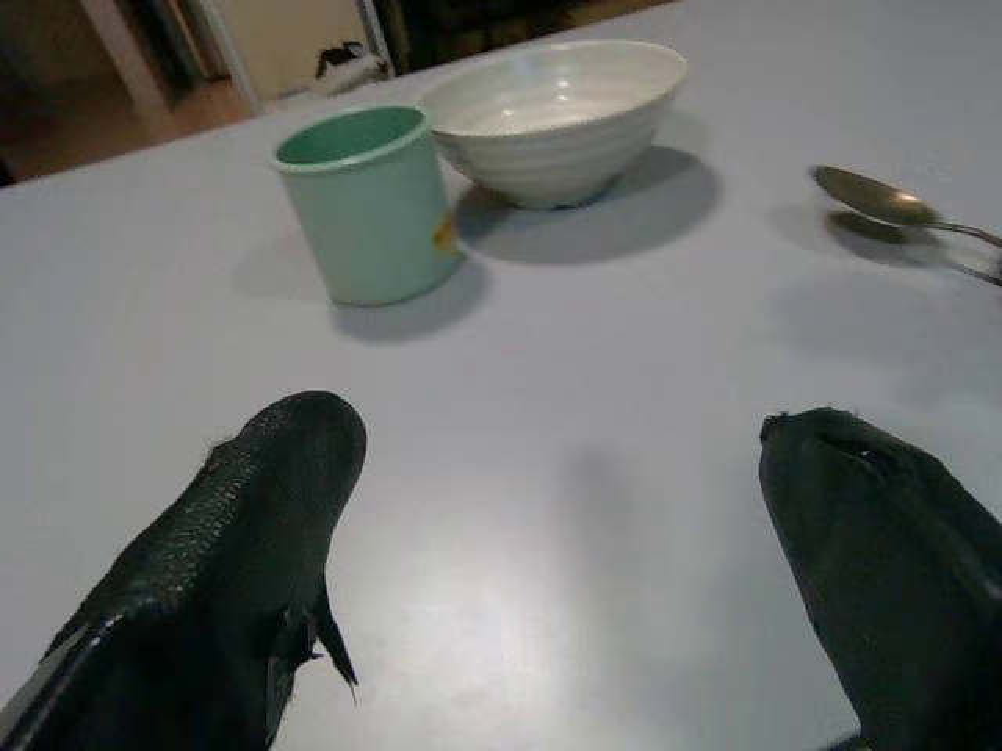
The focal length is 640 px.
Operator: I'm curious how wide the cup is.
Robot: 2.8 inches, roughly.
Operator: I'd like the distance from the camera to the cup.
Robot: It's roughly 11.2 inches from the lens.
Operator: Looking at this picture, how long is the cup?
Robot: around 4.1 inches
